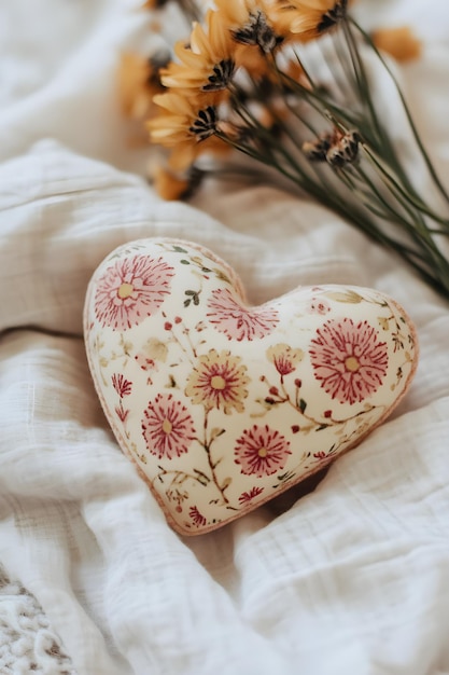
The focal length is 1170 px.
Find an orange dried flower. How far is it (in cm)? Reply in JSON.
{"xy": [202, 58], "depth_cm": 46.8}
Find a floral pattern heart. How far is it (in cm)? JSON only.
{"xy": [236, 377], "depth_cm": 45.3}
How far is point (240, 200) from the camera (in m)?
0.566
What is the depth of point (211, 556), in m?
0.469
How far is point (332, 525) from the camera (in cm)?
44.4
